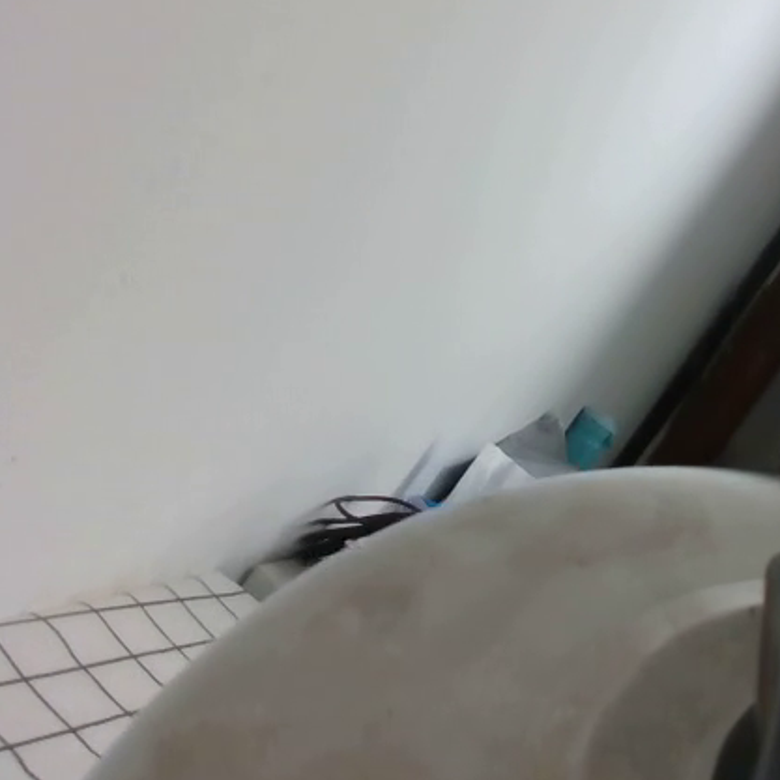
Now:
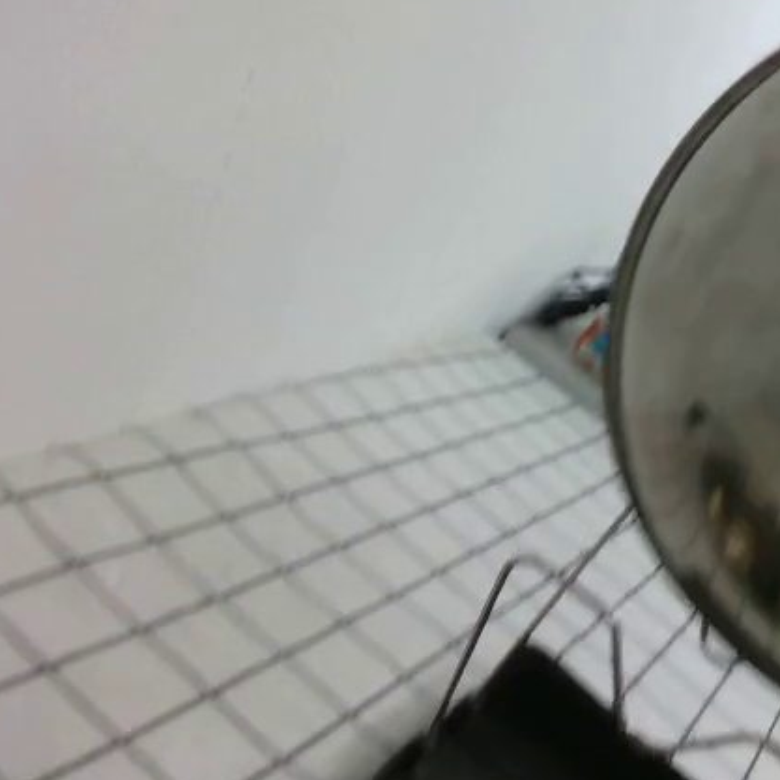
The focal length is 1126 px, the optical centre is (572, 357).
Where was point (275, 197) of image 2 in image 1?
out of view
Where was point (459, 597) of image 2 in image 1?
out of view
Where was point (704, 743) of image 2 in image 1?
out of view
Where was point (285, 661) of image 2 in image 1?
out of view
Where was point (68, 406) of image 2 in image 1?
out of view
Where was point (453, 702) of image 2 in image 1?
out of view
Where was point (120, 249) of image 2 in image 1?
out of view
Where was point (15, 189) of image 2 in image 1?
out of view
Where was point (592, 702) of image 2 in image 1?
out of view
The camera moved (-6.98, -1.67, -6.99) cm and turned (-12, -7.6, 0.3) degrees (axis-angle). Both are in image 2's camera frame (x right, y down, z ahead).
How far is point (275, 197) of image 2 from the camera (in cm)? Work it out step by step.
Same point in image 1: out of view, so can't triangulate
Depth by eye ≈ 58.7 cm
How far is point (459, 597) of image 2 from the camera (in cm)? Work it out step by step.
Same point in image 1: out of view, so can't triangulate
Depth by eye ≈ 69.8 cm
